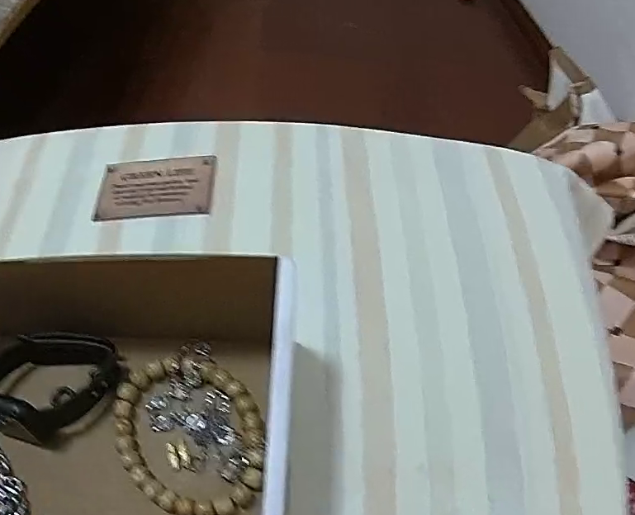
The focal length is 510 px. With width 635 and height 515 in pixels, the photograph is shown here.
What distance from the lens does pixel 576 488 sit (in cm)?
21.0

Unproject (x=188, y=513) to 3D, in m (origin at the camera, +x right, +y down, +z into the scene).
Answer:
(-0.055, 0.107, 0.191)

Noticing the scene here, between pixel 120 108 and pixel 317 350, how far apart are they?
1007 mm

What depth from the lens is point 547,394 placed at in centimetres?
23.8

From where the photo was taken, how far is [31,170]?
324 millimetres

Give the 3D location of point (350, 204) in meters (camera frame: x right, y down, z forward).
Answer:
(0.020, -0.032, 0.303)

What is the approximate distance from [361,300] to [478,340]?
65 mm

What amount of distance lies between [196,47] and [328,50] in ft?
1.067

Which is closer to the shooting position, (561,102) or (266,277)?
(266,277)

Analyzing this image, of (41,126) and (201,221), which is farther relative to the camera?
(41,126)

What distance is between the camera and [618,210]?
603mm

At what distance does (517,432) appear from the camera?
0.740 feet

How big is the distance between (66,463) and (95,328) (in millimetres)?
68

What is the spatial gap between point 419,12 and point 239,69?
0.589m

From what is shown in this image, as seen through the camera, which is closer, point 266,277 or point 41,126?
point 266,277

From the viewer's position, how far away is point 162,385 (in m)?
0.231

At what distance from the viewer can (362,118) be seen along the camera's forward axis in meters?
1.046

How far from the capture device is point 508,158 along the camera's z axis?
0.337 meters

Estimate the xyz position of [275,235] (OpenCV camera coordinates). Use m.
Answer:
(-0.023, -0.013, 0.287)

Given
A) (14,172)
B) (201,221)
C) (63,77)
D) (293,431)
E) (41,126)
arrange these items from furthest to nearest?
(63,77)
(41,126)
(14,172)
(201,221)
(293,431)

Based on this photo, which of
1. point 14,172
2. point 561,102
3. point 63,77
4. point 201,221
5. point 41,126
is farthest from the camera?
point 63,77

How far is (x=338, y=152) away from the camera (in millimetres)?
328

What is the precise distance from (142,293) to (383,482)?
13.6 cm
